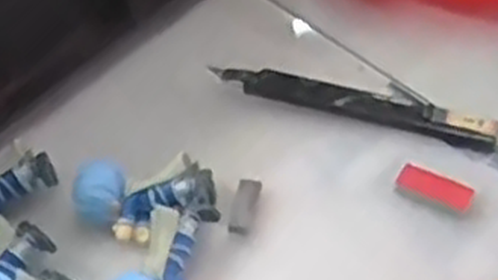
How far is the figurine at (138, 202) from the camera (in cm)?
42.2
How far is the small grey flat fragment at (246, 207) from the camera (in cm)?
42.7
